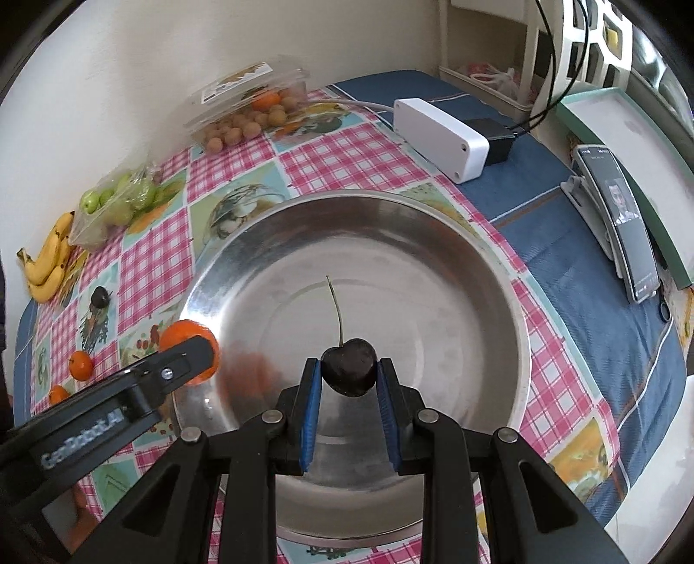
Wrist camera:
Of the spot at pixel <327, 155> and the steel basin seen at <498, 277>, the one sitting further away is the spot at pixel <327, 155>.
The scene depth at the spot at pixel <287, 218> is 0.196 m.
From the spot at pixel <171, 122> to the steel basin seen at <498, 277> it is 0.514 m.
From the camera's viewpoint, the closer of the spot at pixel <310, 424> and the spot at pixel <351, 126> is the spot at pixel <310, 424>.
Between the spot at pixel <171, 122> and the spot at pixel <450, 177>, the one more in the foreground is the spot at pixel <450, 177>.
A straight line from the spot at pixel <310, 424> to the spot at pixel <327, 155> would be 0.271 m long.
In camera coordinates, the spot at pixel <420, 107> has a depth of 0.215 m.
